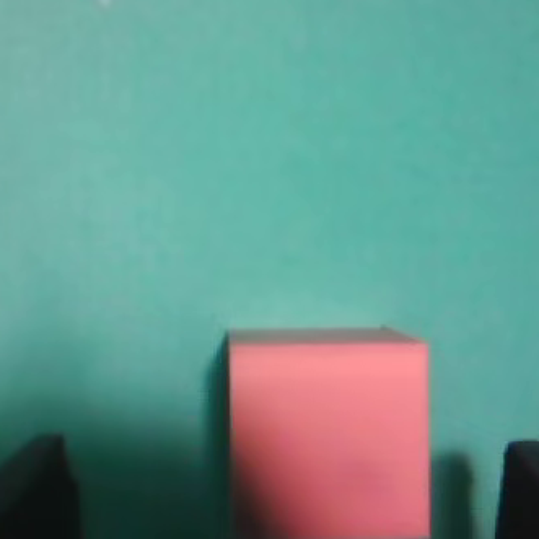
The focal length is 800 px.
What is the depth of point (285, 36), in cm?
15.2
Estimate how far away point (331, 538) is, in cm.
11.9
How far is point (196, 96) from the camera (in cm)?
14.9
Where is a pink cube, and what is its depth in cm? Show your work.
Pixel: (329, 403)
Endpoints: (232, 437), (429, 434)
Span in pixels = √((429 - 232)² + (437 - 434)²) = 197 px
Actual span ≈ 3.0 cm
Distance = focal length · actual span / span in pixels = 800 · 3.0 / 197 = 12.2 cm
